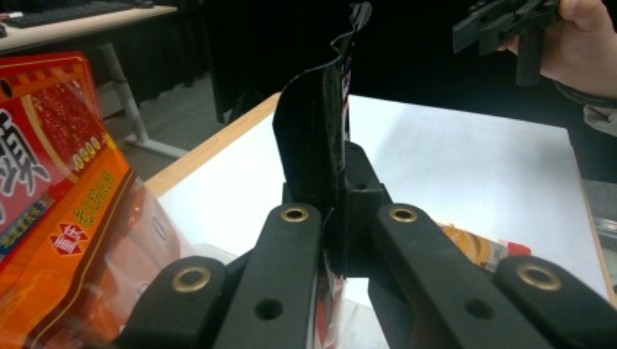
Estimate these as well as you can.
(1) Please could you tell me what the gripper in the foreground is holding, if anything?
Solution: A thin, dark packet
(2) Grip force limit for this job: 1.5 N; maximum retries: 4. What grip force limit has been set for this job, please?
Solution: 1.5 N
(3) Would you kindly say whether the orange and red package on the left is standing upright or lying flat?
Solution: The package is standing upright.
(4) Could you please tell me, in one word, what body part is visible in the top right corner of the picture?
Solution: Hand
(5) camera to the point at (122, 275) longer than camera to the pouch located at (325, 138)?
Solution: yes
